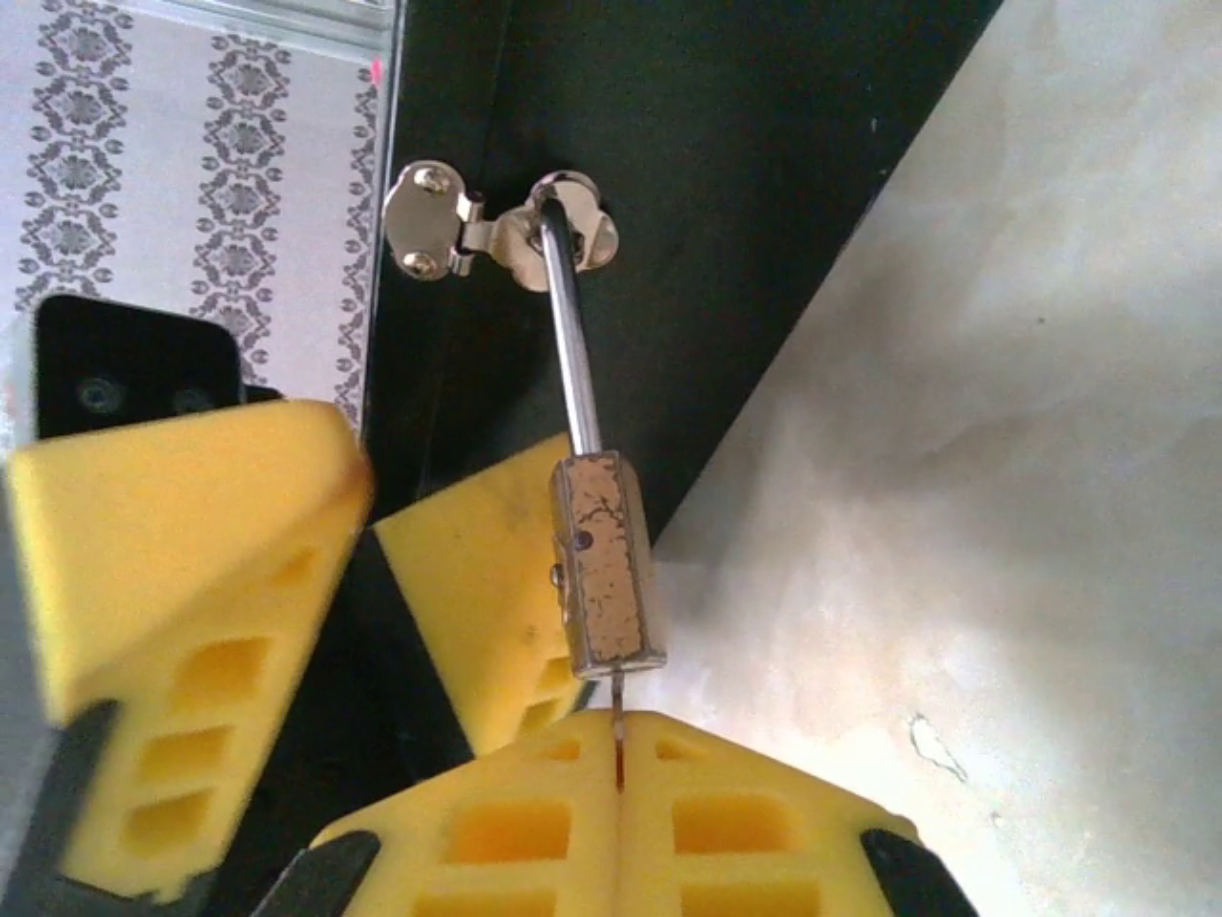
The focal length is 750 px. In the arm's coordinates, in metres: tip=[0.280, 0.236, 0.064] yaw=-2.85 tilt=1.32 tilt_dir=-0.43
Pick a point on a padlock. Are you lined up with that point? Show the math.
Padlock: pixel (608, 564)
Spot straight below the gripper: (616, 750)
Offset right in the picture ≈ 0.010 m
Offset up in the picture ≈ 0.022 m
Picture right, in the arm's axes = (cos(yaw), sin(yaw)) = (cos(-2.85), sin(-2.85)) = (-0.958, -0.287)
Picture up, in the arm's axes = (-sin(yaw), cos(yaw)) = (0.287, -0.958)
Move = offset right * picture right + offset up * picture up = 0.010 * (-0.958, -0.287) + 0.022 * (0.287, -0.958) = (-0.003, -0.024) m
New position = tip + move = (0.280, 0.236) + (-0.003, -0.024) = (0.277, 0.212) m
Length of the move = sqrt((-0.003)^2 + (-0.024)^2) = 0.024 m
Lined up (within 0.02 m)? 0.024 >= 0.02, so no
